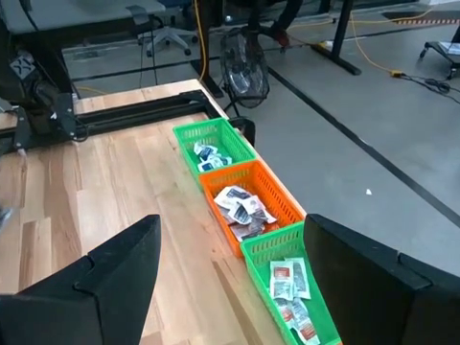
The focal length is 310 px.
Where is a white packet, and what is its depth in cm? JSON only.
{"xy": [282, 267], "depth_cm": 43.4}
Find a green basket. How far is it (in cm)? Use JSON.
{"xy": [275, 245], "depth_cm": 43.6}
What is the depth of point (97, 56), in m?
3.198
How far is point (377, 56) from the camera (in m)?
3.155
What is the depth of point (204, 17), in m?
2.497
